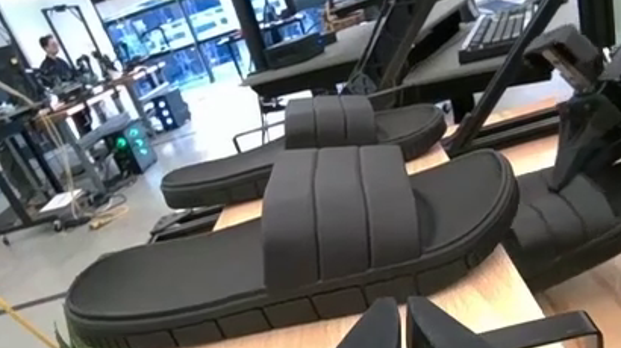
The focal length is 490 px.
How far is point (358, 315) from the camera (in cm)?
23.5
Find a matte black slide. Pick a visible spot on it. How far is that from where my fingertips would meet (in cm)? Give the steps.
Where the fingertips would meet: at (397, 313), depth ≈ 11.0 cm
Matte black slide: at (367, 232), depth ≈ 22.0 cm
Forward = object depth - fingertip depth = 22.0 - 11.0 = 11.0 cm
Right of the fingertips ≈ -0.3 cm
Down from the fingertips ≈ -1.7 cm
Straight-line distance = √(forward² + right² + down²) = √(11.0² + (-0.3)² + (-1.7)²) = 11.1 cm
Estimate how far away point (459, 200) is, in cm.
25.0
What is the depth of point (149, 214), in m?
3.62
